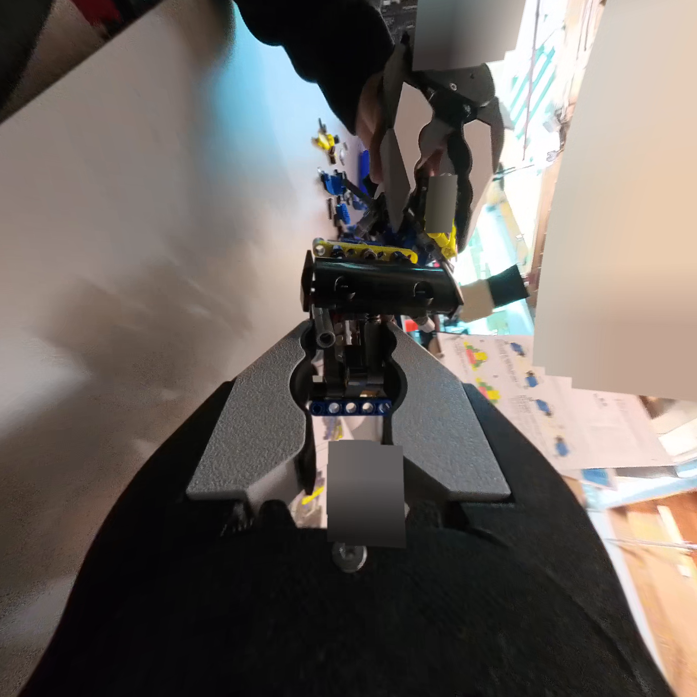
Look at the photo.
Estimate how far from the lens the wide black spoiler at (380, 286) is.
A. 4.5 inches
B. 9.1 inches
A

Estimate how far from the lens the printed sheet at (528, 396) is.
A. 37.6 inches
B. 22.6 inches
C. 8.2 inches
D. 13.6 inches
B

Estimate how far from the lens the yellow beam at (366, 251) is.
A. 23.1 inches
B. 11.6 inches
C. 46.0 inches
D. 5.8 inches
D

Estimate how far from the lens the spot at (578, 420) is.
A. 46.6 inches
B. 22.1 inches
B

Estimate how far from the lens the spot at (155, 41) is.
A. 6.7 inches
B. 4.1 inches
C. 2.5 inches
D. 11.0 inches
A

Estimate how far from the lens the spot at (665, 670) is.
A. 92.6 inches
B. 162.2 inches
B

